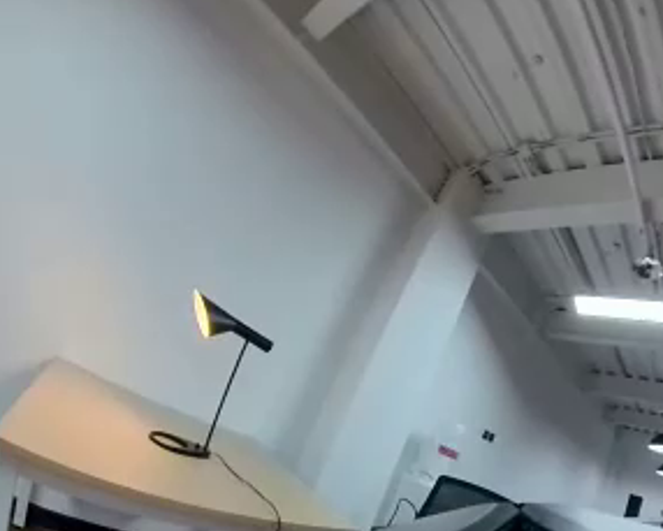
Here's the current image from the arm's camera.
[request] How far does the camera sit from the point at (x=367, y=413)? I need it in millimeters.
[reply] Around 1957 mm.
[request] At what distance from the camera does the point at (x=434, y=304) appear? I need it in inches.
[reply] Around 90.2 in.
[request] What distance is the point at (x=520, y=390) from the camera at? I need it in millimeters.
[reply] Around 3001 mm.
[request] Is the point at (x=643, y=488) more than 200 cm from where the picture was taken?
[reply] Yes.
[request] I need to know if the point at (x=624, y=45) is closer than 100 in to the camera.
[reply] Yes.
